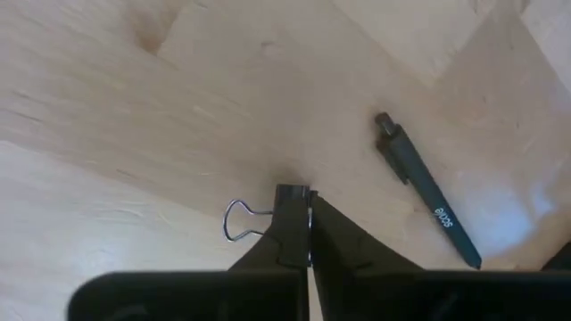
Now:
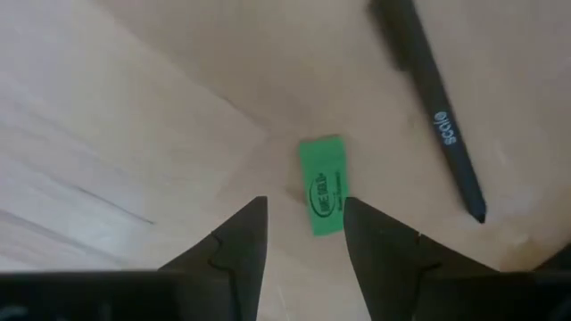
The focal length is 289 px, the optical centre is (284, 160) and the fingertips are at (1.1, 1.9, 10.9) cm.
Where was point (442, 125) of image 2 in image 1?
[441, 215]
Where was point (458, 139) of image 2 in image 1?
[454, 223]
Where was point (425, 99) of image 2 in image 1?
[426, 201]
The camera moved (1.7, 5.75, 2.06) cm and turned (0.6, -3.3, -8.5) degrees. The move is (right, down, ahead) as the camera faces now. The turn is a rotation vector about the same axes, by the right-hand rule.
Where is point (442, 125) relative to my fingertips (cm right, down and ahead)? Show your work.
Match in image 1: (441, 215)
Lens distortion: small
Without the rotation = (441, 215) rotated by (-0.6, 3.3, 8.5) degrees = (453, 245)
Disparity in y = 245 - 125 = 120 px
Pixels from centre = 245 - 160 = 85 px
Depth = (focal length * move down - pixels from centre * move ahead) / disparity = (289 * 5.75 - 85 * 2.06) / 120 = (1661.75 - 175.1) / 120 = 1486.65 / 120 = 12.4 cm
Right of the camera = (x - centre x) * depth / focal length = (442 - 284) * 12.4 / 289 = 6.8 cm
Down from the camera = (y - centre y) * depth / focal length = (125 - 160) * 12.4 / 289 = -1.5 cm
Offset = (right, down, depth) - fingertips = (6.8, -1.5, 12.4) - (1.1, 1.9, 10.9) = (5.7, -3.4, 1.5) cm
Between the fingers? no
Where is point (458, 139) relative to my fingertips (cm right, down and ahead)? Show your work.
Match in image 1: (454, 223)
Lens distortion: small
Without the rotation = (454, 223) rotated by (-0.6, 3.3, 8.5) degrees = (466, 255)
Disparity in y = 255 - 139 = 116 px
Pixels from centre = 255 - 160 = 95 px
Depth = (focal length * move down - pixels from centre * move ahead) / disparity = (289 * 5.75 - 95 * 2.06) / 116 = (1661.75 - 195.7) / 116 = 1466.05 / 116 = 12.6 cm
Right of the camera = (x - centre x) * depth / focal length = (458 - 284) * 12.6 / 289 = 7.6 cm
Down from the camera = (y - centre y) * depth / focal length = (139 - 160) * 12.6 / 289 = -0.9 cm
Offset = (right, down, depth) - fingertips = (7.6, -0.9, 12.6) - (1.1, 1.9, 10.9) = (6.5, -2.8, 1.7) cm
Between the fingers? no
